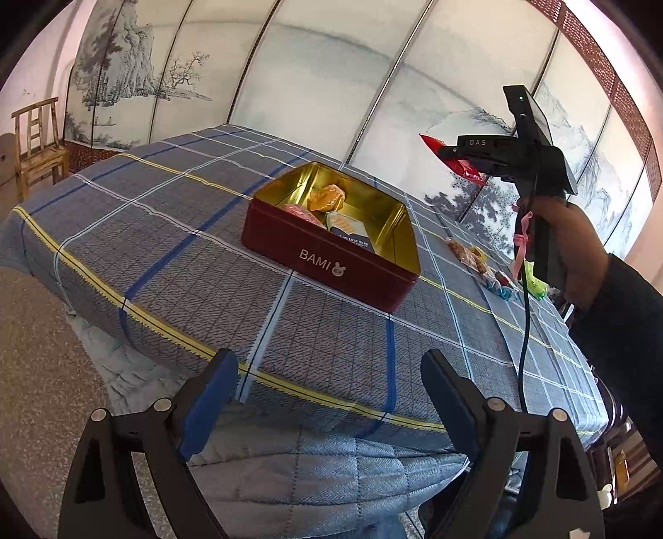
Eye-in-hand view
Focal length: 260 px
Question: Please determine whether the spot at (x=160, y=297) is closer to the camera than the spot at (x=270, y=136). Answer yes or no.
Answer: yes

Question: How far is the spot at (x=308, y=256) from me, looking through this camera? Use mm. Tell me briefly.
Answer: 232 mm or so.

Question: What's the range from the camera to the spot at (x=320, y=198)? Use mm. Tell me briefly.
Answer: 355 mm.

Question: depth of the spot at (x=280, y=397)
Use mm. Tell me briefly.
Answer: 163 mm from the camera.

Question: Is the spot at (x=304, y=93) nearer to the point the photo was taken from than the spot at (x=424, y=229)? Answer yes or no.
Answer: no

Question: need distance the spot at (x=304, y=93) to the spot at (x=424, y=229)
Use mm. Tell me briefly.
Answer: Straight line: 652 mm.

Question: What distance is there between the spot at (x=308, y=256) and the spot at (x=320, y=198)? Use mm. Tell me briefly.
Answer: Around 158 mm, point to point.

